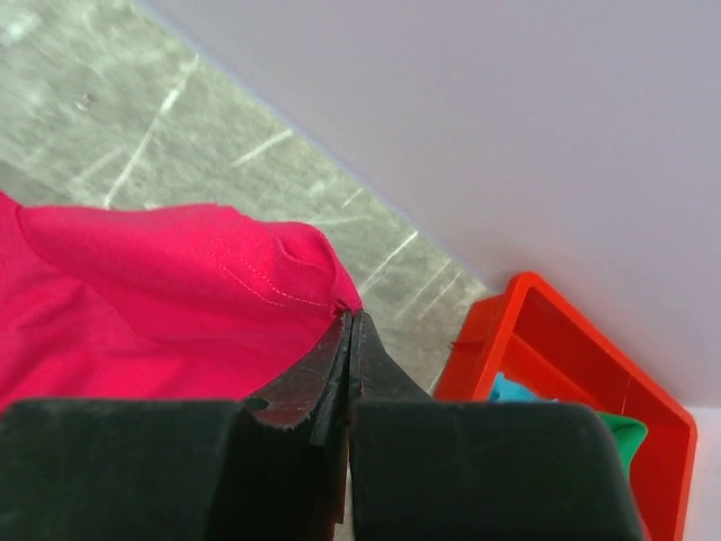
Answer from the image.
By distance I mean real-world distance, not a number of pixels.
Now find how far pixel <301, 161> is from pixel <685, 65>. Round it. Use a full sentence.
The straight-line distance between pixel <685, 65> and pixel <301, 161> is 27 centimetres.
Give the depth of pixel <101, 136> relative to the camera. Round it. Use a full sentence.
The camera sees pixel <101, 136> at a depth of 31 centimetres.
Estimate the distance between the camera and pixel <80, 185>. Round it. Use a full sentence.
The distance between the lens and pixel <80, 185> is 30 centimetres.
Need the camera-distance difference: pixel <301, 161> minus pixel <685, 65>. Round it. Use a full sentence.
The additional distance from the camera to pixel <301, 161>, beyond pixel <685, 65>, is 17 centimetres.
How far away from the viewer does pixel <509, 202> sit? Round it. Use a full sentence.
The z-distance from the camera to pixel <509, 202> is 35 centimetres.
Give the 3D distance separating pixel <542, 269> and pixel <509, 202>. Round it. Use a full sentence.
The distance of pixel <542, 269> from pixel <509, 202> is about 9 centimetres.
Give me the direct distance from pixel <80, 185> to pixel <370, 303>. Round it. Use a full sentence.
Pixel <370, 303> lies at a distance from pixel <80, 185> of about 24 centimetres.
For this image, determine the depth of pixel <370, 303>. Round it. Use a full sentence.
Pixel <370, 303> sits 39 centimetres from the camera.
